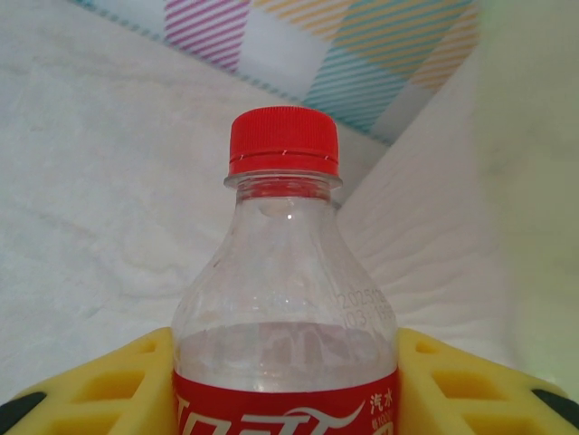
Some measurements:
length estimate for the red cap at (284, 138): 2.7 centimetres
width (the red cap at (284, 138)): 1.5 centimetres
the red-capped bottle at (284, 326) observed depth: 6.7 centimetres
